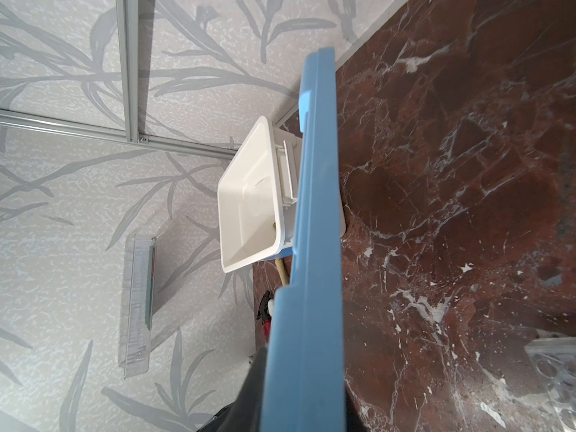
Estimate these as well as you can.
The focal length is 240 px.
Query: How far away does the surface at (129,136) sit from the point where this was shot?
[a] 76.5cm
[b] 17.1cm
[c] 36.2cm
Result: [a]
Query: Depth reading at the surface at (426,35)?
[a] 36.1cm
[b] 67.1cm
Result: [a]
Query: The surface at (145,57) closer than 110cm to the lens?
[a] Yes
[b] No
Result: [a]
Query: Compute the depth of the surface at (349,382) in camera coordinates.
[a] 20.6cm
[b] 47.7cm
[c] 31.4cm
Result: [b]
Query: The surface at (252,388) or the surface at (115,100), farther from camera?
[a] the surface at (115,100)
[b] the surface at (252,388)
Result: [a]
